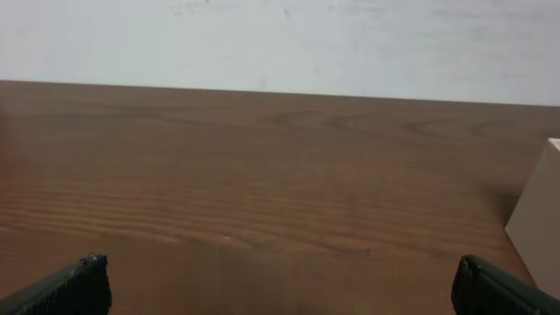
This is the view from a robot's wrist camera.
Of point column 220, row 240 and point column 408, row 64, nearest the camera position is point column 220, row 240.
Of the two, point column 11, row 235 and point column 536, row 151, the one nearest the camera is point column 11, row 235.
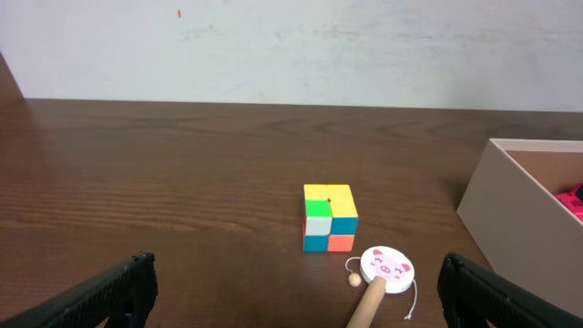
Of point column 561, row 209 and point column 139, row 197, nearest the camera position is point column 561, row 209.
Of the two, point column 395, row 59 and point column 475, row 309, the one nearest the camera is point column 475, row 309.
